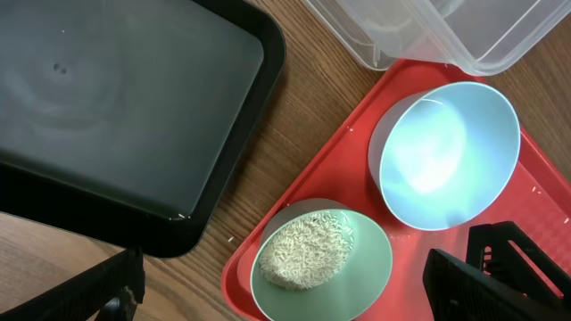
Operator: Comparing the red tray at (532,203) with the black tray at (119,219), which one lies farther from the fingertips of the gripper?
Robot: the red tray
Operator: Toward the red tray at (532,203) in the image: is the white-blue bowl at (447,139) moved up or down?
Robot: down
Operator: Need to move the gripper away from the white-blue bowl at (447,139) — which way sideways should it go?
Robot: left
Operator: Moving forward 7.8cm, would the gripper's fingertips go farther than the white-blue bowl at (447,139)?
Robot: no
